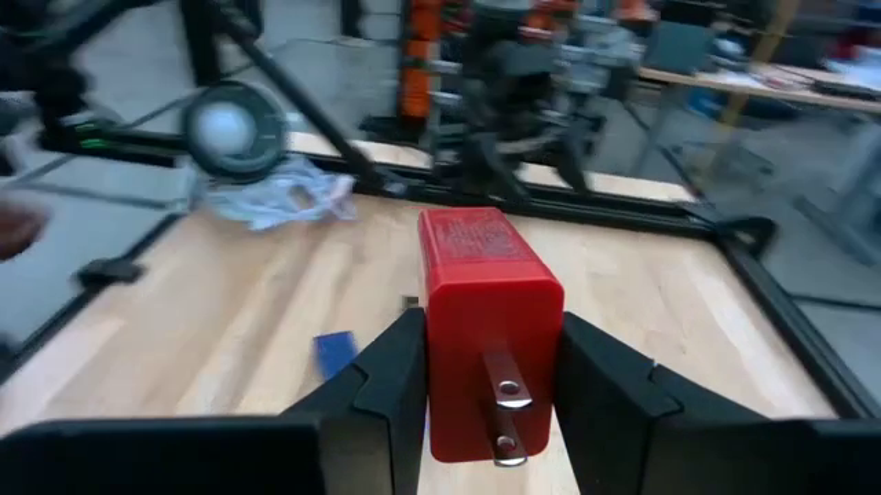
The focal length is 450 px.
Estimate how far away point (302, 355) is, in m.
0.405
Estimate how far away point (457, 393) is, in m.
0.093
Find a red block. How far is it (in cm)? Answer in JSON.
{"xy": [493, 289], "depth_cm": 8.7}
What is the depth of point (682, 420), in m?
0.056
